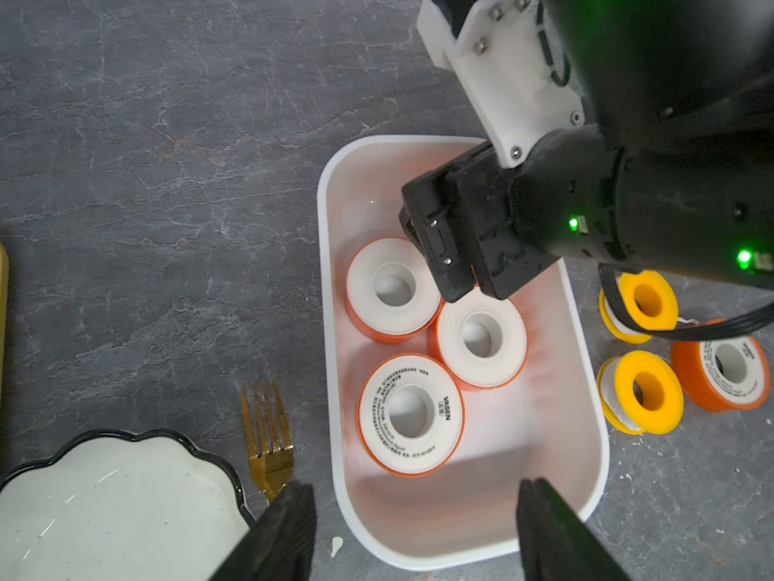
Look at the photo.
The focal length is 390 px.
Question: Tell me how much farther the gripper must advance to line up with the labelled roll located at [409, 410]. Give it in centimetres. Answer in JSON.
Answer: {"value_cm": 12.9}

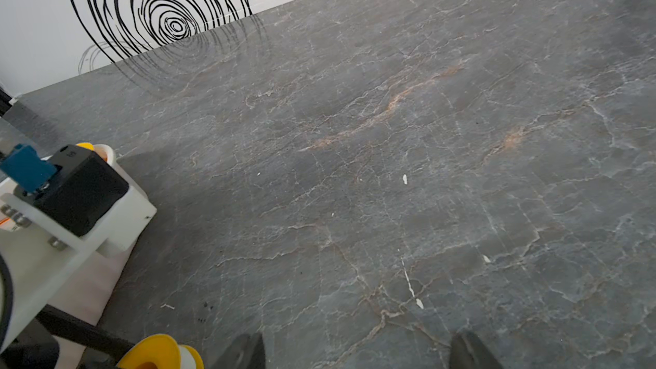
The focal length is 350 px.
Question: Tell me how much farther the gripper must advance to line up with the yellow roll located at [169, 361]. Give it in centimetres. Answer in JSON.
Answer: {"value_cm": 7.4}

